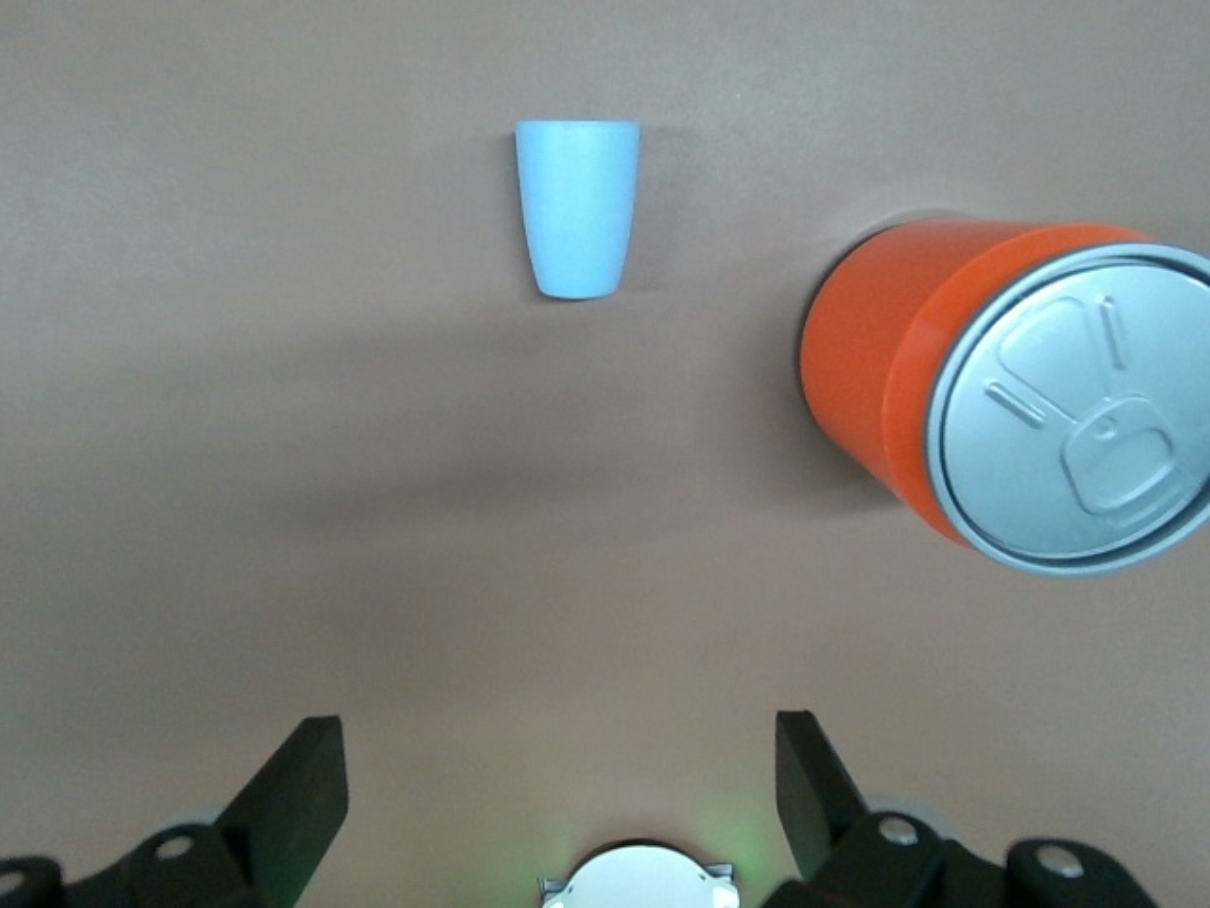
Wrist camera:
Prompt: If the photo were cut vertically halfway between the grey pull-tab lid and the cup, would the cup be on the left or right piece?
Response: Left.

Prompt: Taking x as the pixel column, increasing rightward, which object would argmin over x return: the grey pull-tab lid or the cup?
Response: The cup.

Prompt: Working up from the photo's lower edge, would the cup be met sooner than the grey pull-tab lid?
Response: No.

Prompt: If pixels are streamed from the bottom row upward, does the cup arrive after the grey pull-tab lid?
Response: Yes.

